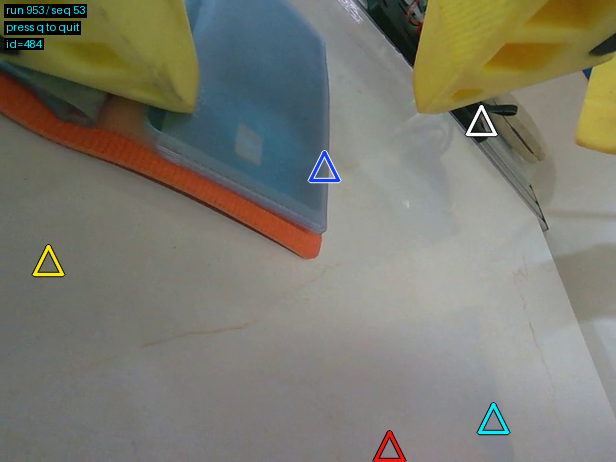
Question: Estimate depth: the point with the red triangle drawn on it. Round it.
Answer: 11 centimetres

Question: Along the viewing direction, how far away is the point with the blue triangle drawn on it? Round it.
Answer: 13 centimetres

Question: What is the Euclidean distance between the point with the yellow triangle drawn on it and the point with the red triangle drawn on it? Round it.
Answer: 10 centimetres

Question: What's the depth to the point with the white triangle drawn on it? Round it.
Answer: 41 centimetres

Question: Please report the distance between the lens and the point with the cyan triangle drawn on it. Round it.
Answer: 17 centimetres

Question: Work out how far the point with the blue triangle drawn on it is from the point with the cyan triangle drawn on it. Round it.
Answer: 14 centimetres

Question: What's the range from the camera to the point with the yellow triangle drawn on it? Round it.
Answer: 7 centimetres

